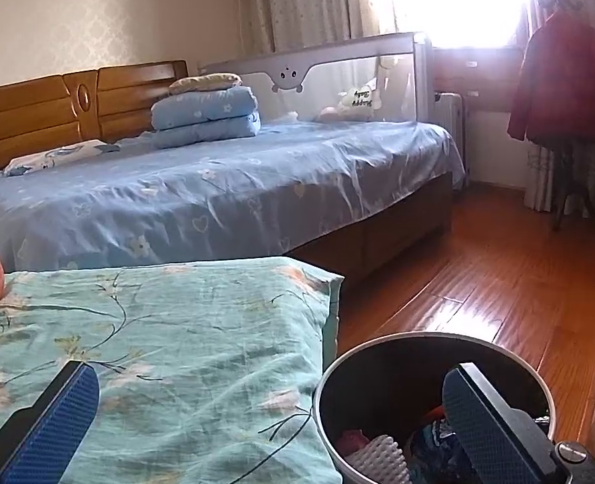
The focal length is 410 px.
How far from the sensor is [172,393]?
297 mm

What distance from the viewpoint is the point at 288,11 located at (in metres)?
3.04

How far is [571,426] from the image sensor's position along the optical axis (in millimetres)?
723

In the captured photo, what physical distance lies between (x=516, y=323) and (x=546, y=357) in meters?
0.20

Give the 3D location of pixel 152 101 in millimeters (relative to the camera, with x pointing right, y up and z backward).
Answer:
(-1077, 1059, -2819)

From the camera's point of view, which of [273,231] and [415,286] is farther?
[415,286]

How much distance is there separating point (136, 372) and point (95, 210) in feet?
1.64

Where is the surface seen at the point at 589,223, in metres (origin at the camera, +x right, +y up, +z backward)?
(1.671, 0.107, -1.909)

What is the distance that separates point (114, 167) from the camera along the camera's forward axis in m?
1.41

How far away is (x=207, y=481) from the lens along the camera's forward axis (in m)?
0.21

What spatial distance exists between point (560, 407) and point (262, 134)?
1754 mm

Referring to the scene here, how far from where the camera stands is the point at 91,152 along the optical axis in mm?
2132

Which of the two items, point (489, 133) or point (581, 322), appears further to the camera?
point (489, 133)

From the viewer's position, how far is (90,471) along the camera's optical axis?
0.712ft

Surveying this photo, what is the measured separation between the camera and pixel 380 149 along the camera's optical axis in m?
1.39

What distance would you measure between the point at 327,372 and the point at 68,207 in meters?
0.63

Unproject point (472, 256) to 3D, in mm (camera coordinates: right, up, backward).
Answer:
(754, -60, -1660)

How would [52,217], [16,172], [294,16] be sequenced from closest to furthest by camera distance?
[52,217]
[16,172]
[294,16]

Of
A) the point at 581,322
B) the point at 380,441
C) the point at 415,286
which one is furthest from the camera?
the point at 415,286

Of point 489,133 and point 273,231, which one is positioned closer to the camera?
point 273,231

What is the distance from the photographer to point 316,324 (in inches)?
17.34

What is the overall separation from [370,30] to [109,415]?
2904 millimetres

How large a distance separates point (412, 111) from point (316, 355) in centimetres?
181.1
